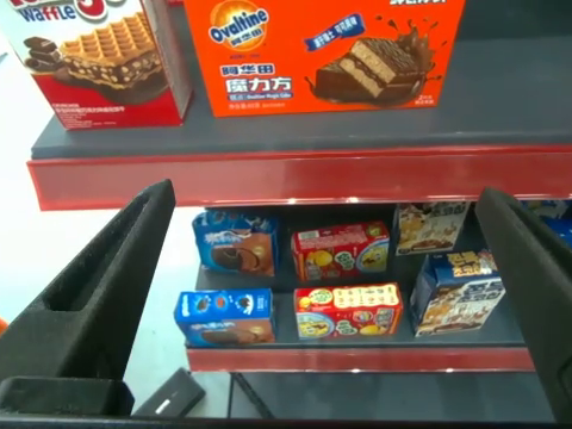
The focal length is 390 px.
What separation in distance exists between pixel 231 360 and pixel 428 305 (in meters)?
0.30

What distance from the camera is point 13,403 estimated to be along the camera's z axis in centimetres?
6.3

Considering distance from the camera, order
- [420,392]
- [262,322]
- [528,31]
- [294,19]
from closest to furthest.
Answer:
[294,19] < [528,31] < [262,322] < [420,392]

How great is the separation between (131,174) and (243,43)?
12.0cm

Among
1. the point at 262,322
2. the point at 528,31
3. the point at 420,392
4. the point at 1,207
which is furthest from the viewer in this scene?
the point at 1,207

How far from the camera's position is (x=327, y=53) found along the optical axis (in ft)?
0.83

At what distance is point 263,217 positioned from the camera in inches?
24.02

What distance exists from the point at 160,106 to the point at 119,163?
4.9cm

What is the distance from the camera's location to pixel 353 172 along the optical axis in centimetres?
27.0

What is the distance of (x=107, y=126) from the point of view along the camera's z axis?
0.971 ft

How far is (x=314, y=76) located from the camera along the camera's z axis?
26.5 centimetres

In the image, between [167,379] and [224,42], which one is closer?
[224,42]

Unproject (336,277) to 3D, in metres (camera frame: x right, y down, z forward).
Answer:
(0.082, 0.100, 0.631)

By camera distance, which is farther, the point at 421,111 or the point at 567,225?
the point at 567,225

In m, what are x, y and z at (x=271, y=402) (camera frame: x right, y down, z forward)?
(-0.032, 0.419, 0.877)

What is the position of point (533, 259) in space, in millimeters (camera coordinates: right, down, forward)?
(61, 11, 95)

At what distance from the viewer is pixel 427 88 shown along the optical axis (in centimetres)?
27.2

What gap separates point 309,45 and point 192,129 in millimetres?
101

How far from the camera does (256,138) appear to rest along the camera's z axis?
0.899 ft

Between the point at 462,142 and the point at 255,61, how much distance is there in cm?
15.0

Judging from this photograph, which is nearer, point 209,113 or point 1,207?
point 209,113

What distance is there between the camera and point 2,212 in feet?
4.57

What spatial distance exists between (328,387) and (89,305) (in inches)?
35.49
